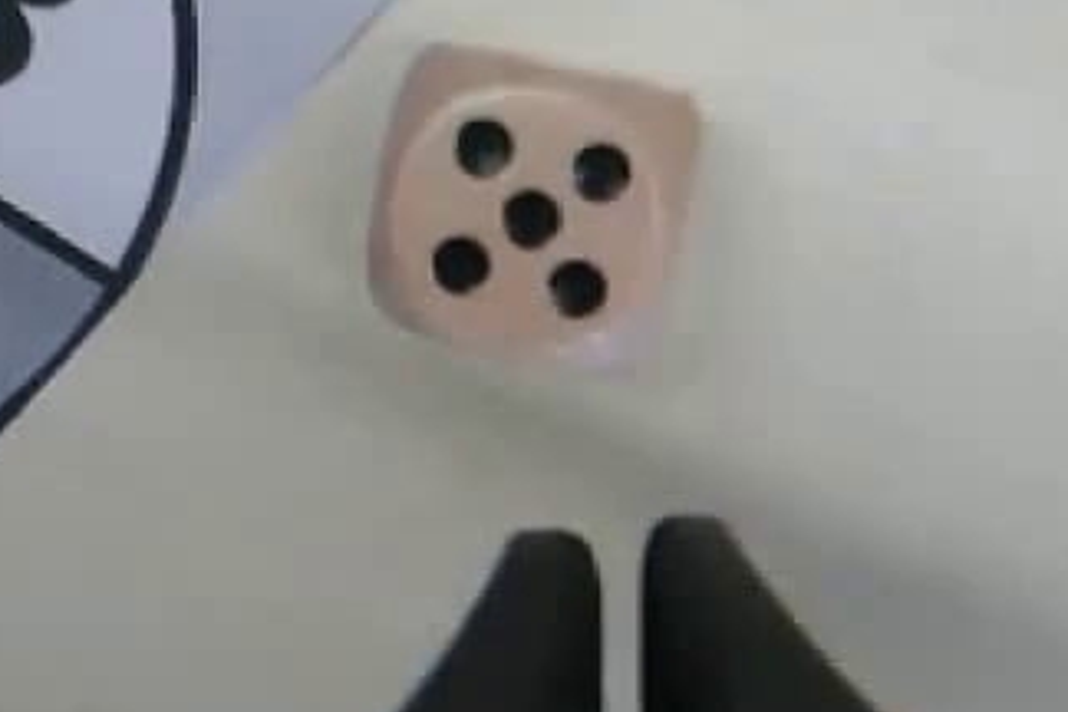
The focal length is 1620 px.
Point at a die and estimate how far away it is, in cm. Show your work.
Pixel: (532, 199)
Opposite edges: (381, 179), (677, 241)
Apparent size = √((677 - 381)² + (241 - 179)²) = 302 px
Actual size ≈ 2.9 cm
Depth = focal length × actual size / apparent size = 1620 × 2.9 / 302 = 15.6 cm
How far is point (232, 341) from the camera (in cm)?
18.4
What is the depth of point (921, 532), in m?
0.18
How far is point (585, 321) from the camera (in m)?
0.15
